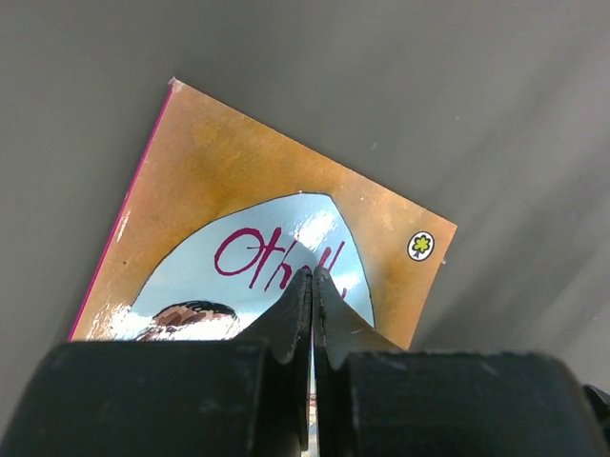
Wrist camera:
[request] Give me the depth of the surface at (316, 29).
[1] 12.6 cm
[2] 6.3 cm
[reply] 1
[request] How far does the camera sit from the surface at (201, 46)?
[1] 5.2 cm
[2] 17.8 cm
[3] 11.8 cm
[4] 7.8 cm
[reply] 3
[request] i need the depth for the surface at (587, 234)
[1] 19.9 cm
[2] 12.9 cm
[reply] 1
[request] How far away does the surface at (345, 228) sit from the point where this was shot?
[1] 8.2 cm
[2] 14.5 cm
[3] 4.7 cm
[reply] 2
